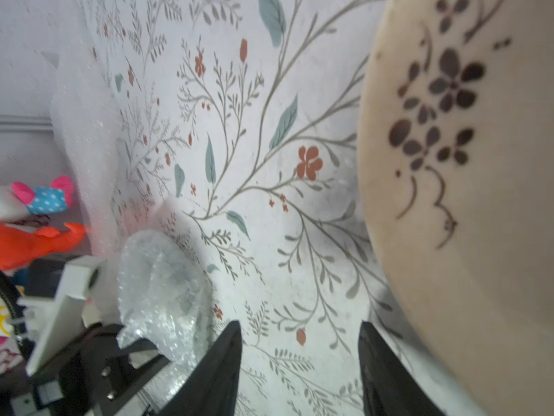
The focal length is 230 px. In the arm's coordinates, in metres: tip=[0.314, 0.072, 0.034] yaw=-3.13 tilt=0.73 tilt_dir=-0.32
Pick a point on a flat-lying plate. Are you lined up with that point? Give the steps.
Flat-lying plate: pixel (497, 140)
Spot straight below the gripper: (336, 303)
Offset right in the image ≈ 0.050 m
Offset up in the image ≈ 0.072 m
Image right, in the arm's axes = (cos(yaw), sin(yaw)) = (cos(-3.13), sin(-3.13)) = (-1.000, -0.012)
Image up, in the arm's axes = (-sin(yaw), cos(yaw)) = (0.012, -1.000)
Move = offset right × image right + offset up × image up = 0.050 × (-1.000, -0.012) + 0.072 × (0.012, -1.000) = (-0.049, -0.073) m
New position = tip + move = (0.314, 0.072) + (-0.049, -0.073) = (0.265, -0.001) m
Length of the move = √((-0.049)² + (-0.073)²) = 0.088 m
Lined up (within 0.02 m)? 0.088 ≥ 0.02, so no
